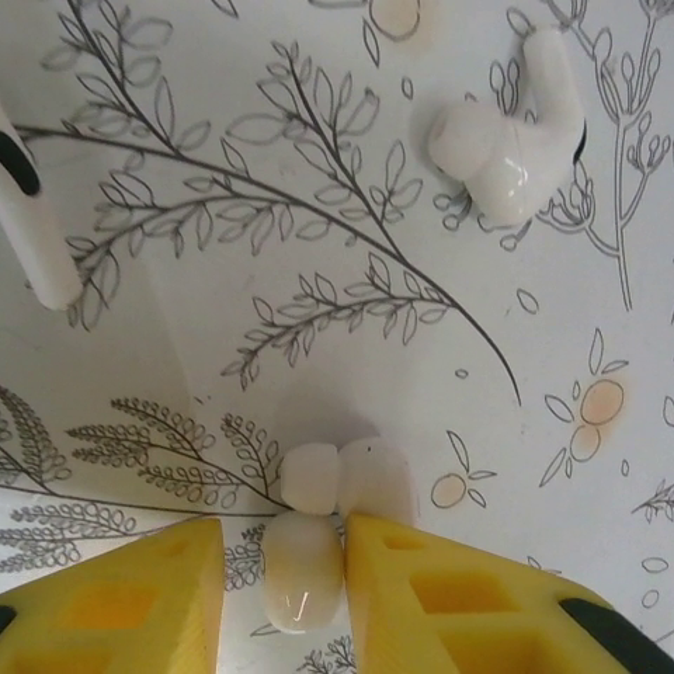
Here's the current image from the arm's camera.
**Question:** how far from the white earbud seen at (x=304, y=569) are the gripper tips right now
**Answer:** 0.5 cm in a straight line.

